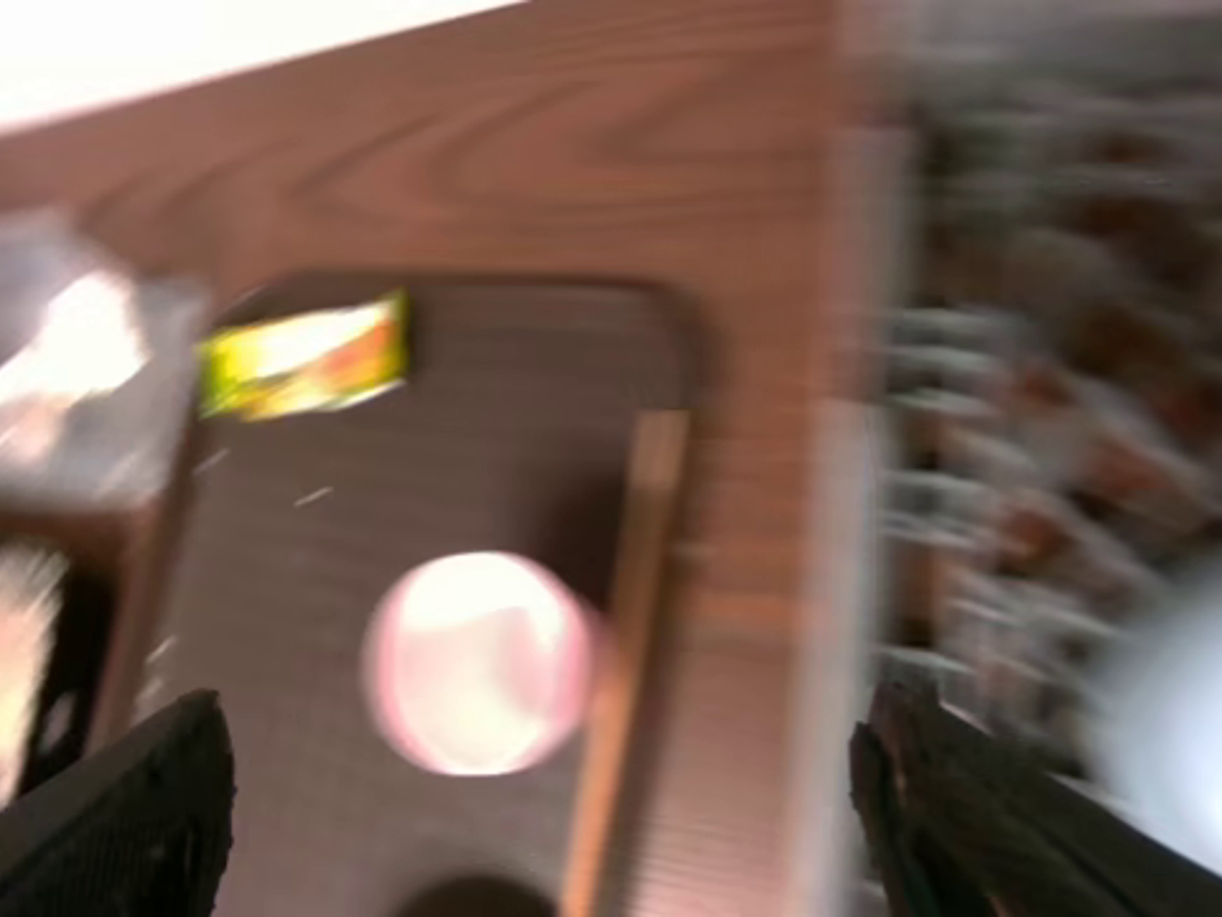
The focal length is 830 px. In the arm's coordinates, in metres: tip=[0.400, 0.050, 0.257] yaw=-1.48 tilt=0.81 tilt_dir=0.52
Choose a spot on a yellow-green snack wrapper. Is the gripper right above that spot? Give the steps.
Yellow-green snack wrapper: pixel (314, 360)
Where the gripper would land: (794, 719)
Error right in the picture ≈ -0.237 m
Error up in the picture ≈ 0.185 m
Picture right, in the arm's axes = (cos(yaw), sin(yaw)) = (cos(-1.48), sin(-1.48)) = (0.091, -0.996)
Picture up, in the arm's axes = (-sin(yaw), cos(yaw)) = (0.996, 0.091)
Move = error right × picture right + error up × picture up = -0.237 × (0.091, -0.996) + 0.185 × (0.996, 0.091) = (0.163, 0.253) m
New position = tip + move = (0.400, 0.050) + (0.163, 0.253) = (0.563, 0.303) m
Distance to move = √(0.163² + 0.253²) = 0.301 m
Lined up (within 0.02 m)? 0.301 ≥ 0.02, so no
